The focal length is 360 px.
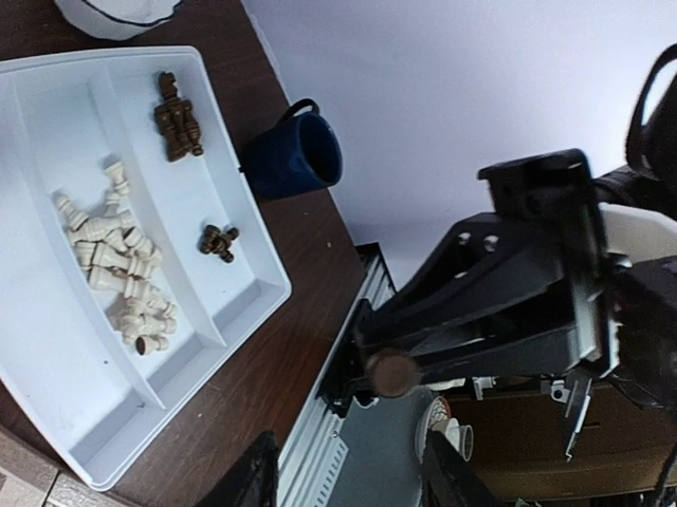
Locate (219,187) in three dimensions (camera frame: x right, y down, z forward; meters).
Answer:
(-0.130, -0.076, 0.339)

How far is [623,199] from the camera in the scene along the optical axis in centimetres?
12.9

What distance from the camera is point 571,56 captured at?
373mm

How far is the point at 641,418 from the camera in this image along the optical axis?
70.99 inches

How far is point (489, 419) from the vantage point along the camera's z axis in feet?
8.199

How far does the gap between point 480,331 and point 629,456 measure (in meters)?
2.795

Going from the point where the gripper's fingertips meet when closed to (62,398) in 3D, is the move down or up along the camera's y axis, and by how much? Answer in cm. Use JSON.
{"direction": "down", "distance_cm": 4.0}

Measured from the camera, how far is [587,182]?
0.364 ft

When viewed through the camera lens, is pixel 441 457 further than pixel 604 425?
No

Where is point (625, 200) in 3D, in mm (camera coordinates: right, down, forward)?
(128, -29, 128)

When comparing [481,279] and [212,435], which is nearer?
[481,279]

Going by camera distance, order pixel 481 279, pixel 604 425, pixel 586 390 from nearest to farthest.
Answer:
1. pixel 481 279
2. pixel 586 390
3. pixel 604 425

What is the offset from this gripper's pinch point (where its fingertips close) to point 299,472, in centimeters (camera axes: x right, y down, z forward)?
(-5.9, 20.3, 28.7)

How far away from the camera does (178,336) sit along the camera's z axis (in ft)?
0.915

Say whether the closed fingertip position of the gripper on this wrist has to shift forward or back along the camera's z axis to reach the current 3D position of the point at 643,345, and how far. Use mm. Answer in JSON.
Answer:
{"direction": "back", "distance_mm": 20}

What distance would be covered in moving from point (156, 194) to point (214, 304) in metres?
0.116

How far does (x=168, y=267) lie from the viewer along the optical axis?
27.0cm

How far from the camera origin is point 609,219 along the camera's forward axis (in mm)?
110

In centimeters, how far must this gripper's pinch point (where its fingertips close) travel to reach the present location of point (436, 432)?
2.5

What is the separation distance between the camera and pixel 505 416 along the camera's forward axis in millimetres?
2453

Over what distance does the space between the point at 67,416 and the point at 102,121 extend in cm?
22.9

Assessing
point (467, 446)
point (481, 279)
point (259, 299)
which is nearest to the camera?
point (481, 279)

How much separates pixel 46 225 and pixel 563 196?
0.951ft

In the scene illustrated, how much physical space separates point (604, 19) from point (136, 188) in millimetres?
594

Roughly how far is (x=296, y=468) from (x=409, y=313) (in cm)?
35.3

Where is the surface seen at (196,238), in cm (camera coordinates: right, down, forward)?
(-14.2, -2.3, 31.3)
